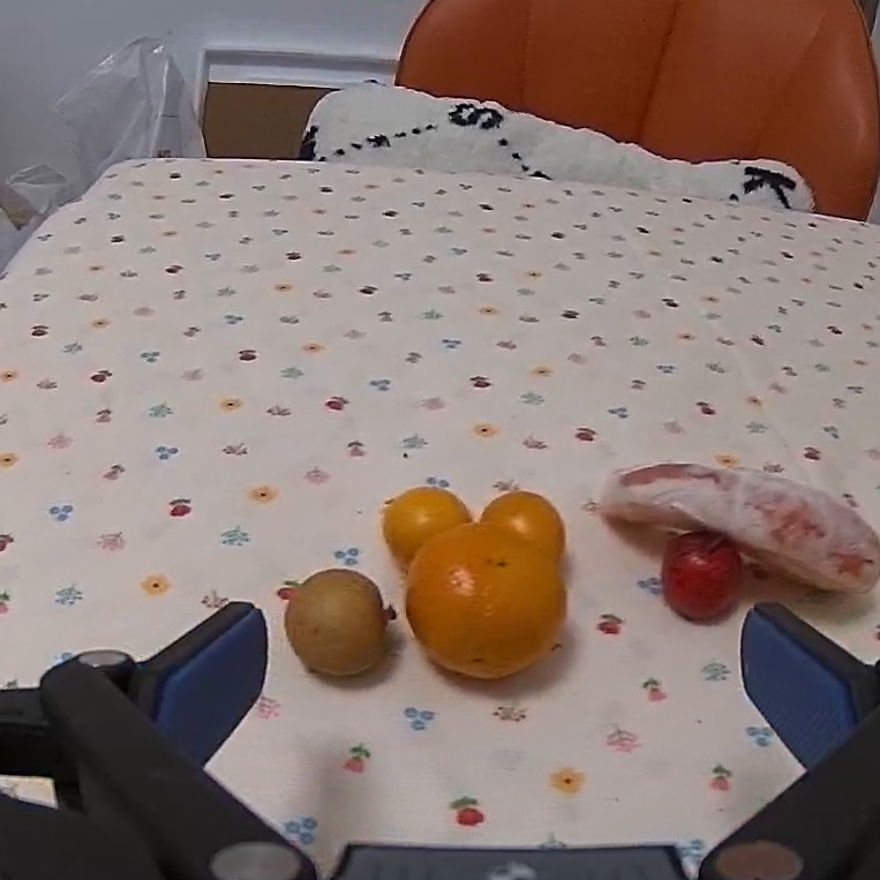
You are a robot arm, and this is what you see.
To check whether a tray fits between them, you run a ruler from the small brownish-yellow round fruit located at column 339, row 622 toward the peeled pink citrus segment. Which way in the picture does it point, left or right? right
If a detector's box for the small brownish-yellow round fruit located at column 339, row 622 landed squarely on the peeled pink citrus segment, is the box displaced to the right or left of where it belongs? right
